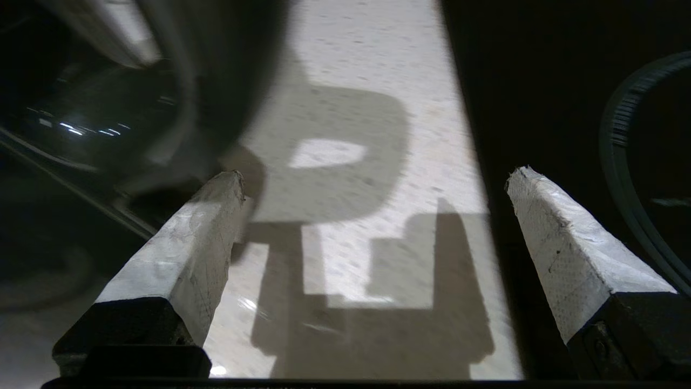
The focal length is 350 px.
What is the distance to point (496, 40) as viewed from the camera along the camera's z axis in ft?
0.72

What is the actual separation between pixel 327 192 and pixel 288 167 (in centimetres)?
2.6

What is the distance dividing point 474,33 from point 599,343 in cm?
20.6

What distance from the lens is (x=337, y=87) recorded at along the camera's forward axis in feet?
0.69

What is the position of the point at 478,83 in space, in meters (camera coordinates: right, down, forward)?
(0.076, -0.068, 0.203)

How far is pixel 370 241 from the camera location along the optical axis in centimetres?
16.2

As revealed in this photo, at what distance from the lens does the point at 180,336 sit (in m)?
0.08

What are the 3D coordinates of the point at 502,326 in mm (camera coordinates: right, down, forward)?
(63, 51, 142)

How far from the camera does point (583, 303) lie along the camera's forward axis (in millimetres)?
79

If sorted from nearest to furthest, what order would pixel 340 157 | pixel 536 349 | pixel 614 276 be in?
pixel 614 276, pixel 536 349, pixel 340 157

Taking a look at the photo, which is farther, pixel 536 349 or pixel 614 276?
pixel 536 349

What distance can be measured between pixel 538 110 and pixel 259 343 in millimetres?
184

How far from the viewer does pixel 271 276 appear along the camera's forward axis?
15.6 cm

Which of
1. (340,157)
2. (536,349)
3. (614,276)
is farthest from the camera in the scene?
(340,157)

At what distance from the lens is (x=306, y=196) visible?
175mm

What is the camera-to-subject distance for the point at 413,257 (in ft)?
0.52

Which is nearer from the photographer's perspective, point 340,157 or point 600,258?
point 600,258

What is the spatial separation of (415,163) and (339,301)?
0.261ft

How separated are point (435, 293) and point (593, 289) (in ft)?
0.25

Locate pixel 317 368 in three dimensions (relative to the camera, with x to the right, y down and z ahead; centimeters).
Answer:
(-1.2, 6.6, 13.8)

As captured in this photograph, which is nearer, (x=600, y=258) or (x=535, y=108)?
(x=600, y=258)

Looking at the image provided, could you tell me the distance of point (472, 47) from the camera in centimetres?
21.8
